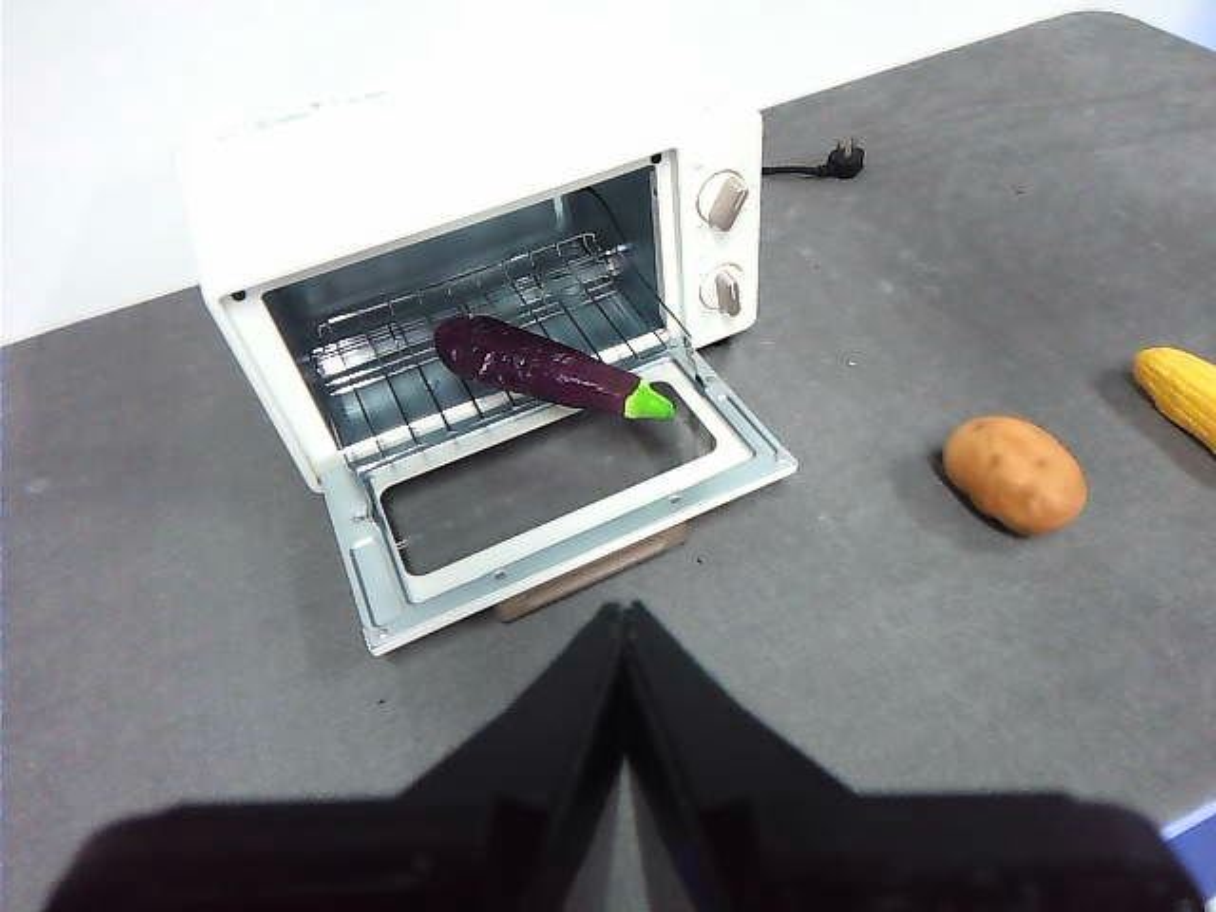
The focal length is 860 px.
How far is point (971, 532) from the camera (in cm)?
56.8
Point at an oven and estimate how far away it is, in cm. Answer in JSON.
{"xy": [365, 219], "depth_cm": 51.5}
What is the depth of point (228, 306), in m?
0.488
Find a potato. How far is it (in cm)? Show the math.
Location: (1019, 475)
Edges: (989, 516), (1042, 430)
Apparent size = sqrt((1042 - 989)^2 + (516 - 430)^2) = 101 px
True size ≈ 6.3 cm
Depth = focal length * true size / apparent size = 860 * 6.3 / 101 = 53.6 cm
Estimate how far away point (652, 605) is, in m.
0.555
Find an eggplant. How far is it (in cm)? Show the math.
Location: (483, 350)
Edges: (433, 334), (671, 402)
Apparent size = sqrt((671 - 433)^2 + (402 - 334)^2) = 248 px
True size ≈ 17.0 cm
Depth = focal length * true size / apparent size = 860 * 17.0 / 248 = 59.0 cm
